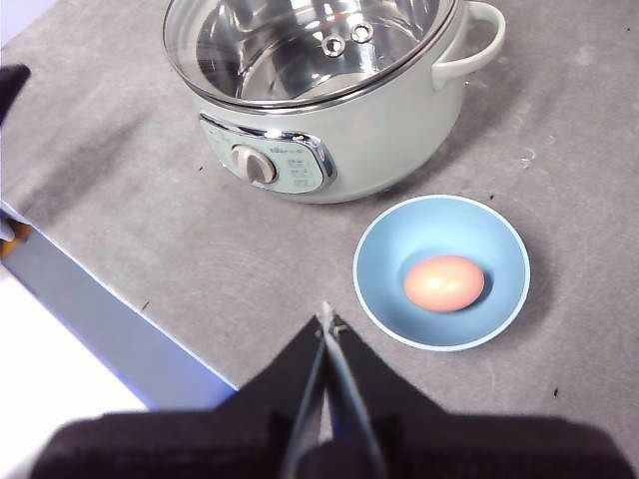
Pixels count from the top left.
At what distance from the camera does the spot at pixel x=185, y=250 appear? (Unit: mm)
The spot at pixel x=185, y=250 sits about 444 mm away.

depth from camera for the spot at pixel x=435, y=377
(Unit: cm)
Estimated at 34 cm.

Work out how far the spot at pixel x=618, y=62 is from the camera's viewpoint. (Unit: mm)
Somewhere near 438 mm.

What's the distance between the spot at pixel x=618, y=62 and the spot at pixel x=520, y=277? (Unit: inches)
Close to 11 in.

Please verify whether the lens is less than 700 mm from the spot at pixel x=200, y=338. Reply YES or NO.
YES

